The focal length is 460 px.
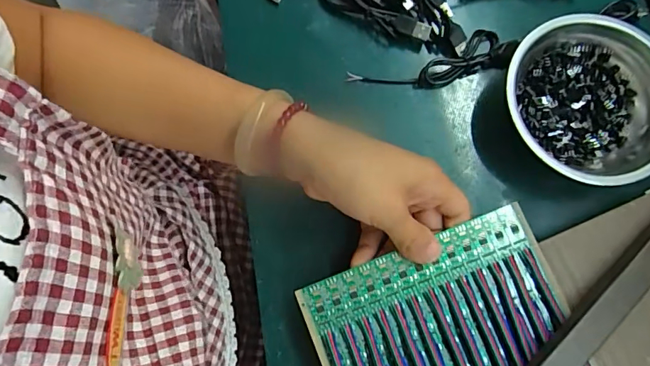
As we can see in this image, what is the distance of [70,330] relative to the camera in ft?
0.62

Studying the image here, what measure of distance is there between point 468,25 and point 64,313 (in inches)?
13.67

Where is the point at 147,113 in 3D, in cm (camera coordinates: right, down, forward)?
(-12.4, -4.9, 32.1)

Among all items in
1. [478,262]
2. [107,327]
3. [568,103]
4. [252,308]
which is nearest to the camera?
[107,327]

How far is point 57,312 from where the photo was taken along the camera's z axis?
0.18 metres

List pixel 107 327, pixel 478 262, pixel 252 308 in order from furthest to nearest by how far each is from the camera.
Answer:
pixel 252 308 > pixel 478 262 > pixel 107 327

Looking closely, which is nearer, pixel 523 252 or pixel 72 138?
pixel 72 138

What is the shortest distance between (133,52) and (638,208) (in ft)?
1.21

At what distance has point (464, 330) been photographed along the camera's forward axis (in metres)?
0.30

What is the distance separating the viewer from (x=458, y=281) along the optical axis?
30.8 centimetres

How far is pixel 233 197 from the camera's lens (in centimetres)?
42.6

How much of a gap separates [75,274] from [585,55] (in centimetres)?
37.7

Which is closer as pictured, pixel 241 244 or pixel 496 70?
pixel 496 70

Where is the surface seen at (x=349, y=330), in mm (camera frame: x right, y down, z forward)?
(16, 96, 300)

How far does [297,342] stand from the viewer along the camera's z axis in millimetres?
331

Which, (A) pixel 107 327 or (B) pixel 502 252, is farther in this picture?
(B) pixel 502 252

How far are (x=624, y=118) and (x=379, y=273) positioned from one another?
0.750 feet

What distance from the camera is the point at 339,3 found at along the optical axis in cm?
37.6

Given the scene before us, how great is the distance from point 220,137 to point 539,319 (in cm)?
24.5

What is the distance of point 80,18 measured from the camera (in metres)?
0.32

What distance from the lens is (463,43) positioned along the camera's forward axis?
0.37 metres

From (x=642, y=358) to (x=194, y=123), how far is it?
0.34 metres

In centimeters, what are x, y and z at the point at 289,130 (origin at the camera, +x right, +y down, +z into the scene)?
(-2.2, -3.2, 27.9)
